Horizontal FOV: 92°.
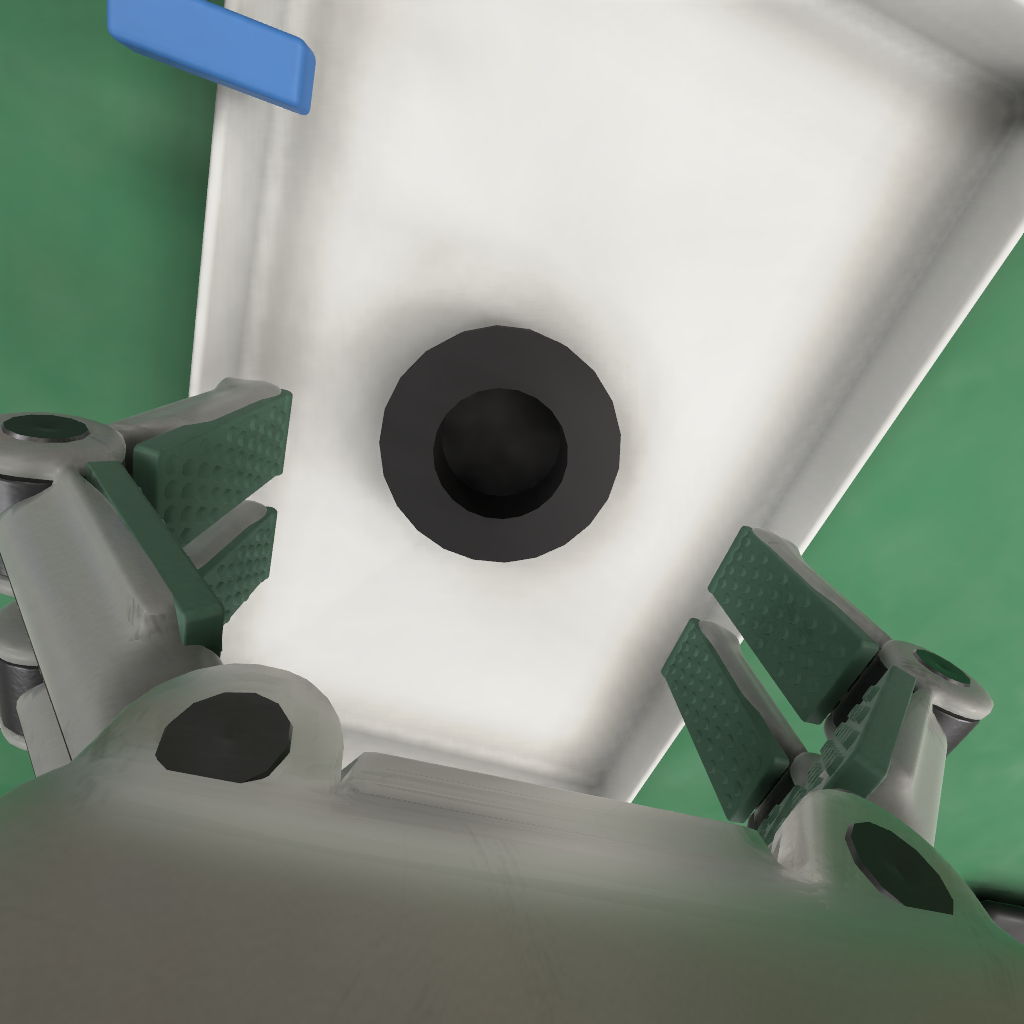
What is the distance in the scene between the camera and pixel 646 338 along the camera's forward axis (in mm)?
195

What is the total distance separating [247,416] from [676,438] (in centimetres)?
17.0

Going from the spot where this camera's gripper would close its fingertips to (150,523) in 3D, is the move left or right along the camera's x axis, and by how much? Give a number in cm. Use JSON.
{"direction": "left", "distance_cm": 3.8}

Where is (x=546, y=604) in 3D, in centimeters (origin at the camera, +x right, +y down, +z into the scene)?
(1.7, 4.6, 24.7)

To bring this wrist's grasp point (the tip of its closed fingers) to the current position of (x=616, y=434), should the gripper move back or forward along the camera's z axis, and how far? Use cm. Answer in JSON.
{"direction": "forward", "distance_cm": 5.4}

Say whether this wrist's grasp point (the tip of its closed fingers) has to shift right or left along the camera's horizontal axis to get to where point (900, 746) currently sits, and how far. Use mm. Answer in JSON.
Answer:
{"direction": "right", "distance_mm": 51}

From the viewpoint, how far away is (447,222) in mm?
178

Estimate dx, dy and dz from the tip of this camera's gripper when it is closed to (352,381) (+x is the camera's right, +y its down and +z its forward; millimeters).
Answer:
(-62, -63, 72)

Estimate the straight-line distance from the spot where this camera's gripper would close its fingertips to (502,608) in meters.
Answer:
0.12

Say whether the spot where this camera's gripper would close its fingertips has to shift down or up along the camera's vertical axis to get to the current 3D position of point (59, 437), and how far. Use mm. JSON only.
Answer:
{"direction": "up", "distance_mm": 19}

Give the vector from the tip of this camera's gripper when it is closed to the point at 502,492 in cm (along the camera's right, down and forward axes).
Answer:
(-0.2, -1.8, 8.7)

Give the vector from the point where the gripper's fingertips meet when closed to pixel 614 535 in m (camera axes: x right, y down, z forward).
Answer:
(0.051, 0.001, 0.103)

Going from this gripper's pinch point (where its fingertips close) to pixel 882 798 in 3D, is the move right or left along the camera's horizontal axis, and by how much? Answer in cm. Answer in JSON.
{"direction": "right", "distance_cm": 4.5}

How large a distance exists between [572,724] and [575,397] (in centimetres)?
19.4

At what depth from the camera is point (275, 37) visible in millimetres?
117

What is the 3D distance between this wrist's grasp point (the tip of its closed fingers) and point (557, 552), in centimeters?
10.9

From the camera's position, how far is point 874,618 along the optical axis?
0.26 metres

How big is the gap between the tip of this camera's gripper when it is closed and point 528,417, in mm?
90

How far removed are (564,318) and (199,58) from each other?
0.409 ft

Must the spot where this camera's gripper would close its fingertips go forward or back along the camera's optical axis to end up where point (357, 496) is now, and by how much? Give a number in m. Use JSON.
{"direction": "forward", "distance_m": 0.093}
